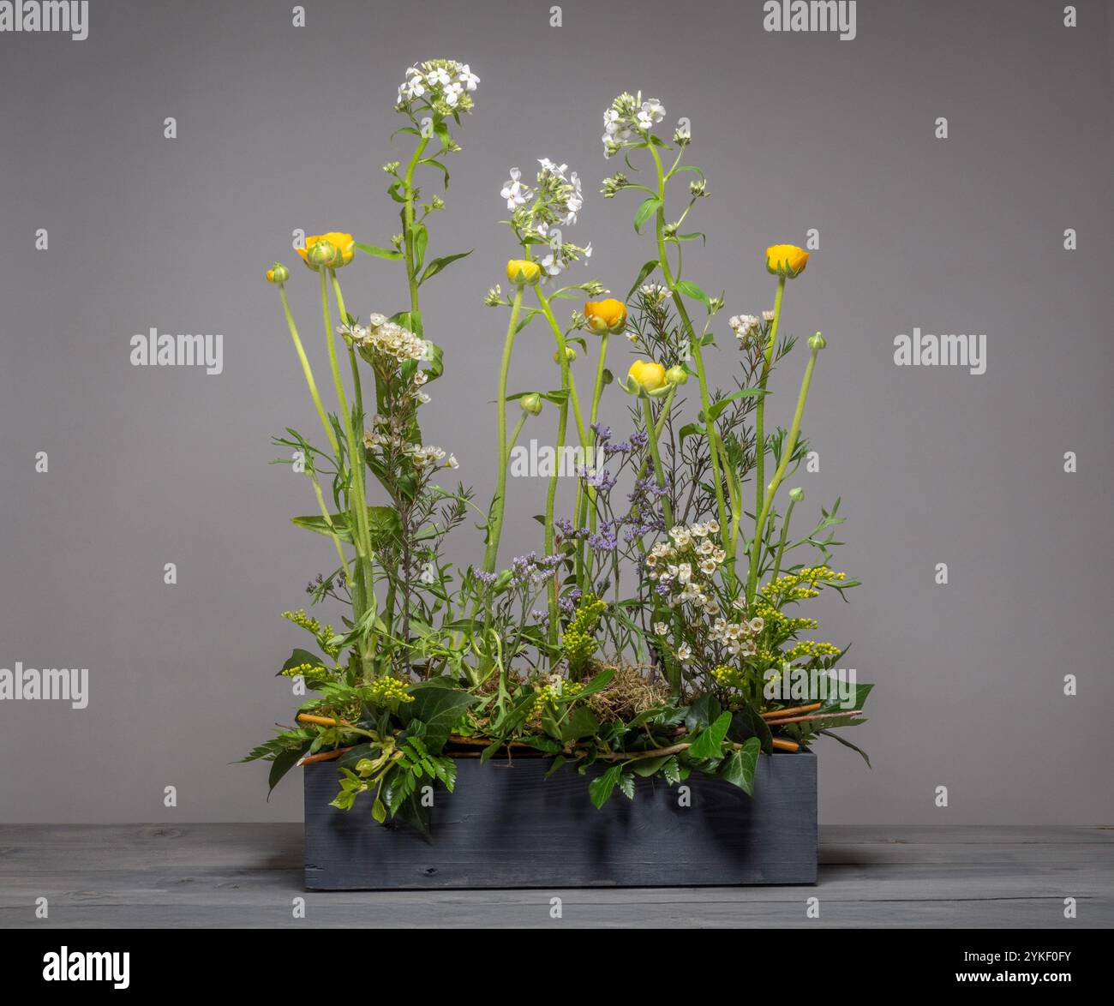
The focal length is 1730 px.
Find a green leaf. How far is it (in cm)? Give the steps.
Pixel: (341, 523)
Endpoints: (294, 523), (401, 523)
Span in the image = 401 − 294 = 107 px
True span ≈ 8.5 cm
Depth = focal length × true span / span in the image = 1730 × 8.5 / 107 = 137.4 cm
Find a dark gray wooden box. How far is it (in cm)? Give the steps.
Pixel: (571, 834)
Endpoints: (308, 838), (812, 824)
Span in the image = √((812 − 308)² + (838 − 824)²) = 504 px
True span ≈ 37.9 cm
Depth = focal length × true span / span in the image = 1730 × 37.9 / 504 = 130.1 cm
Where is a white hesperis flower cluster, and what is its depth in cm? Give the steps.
Pixel: (547, 212)
Endpoints: (538, 160), (564, 270)
Span in the image = √((564 − 538)² + (270 − 160)²) = 113 px
True span ≈ 8.9 cm
Depth = focal length × true span / span in the image = 1730 × 8.9 / 113 = 136.3 cm
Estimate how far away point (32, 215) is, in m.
1.69
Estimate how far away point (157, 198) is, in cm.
169.1
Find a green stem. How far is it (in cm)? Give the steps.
Pixel: (504, 446)
Endpoints: (490, 571), (517, 286)
Span in the image = √((517 − 490)² + (571 − 286)²) = 286 px
True span ≈ 23.1 cm
Depth = focal length × true span / span in the image = 1730 × 23.1 / 286 = 139.7 cm
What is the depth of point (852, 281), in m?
1.70
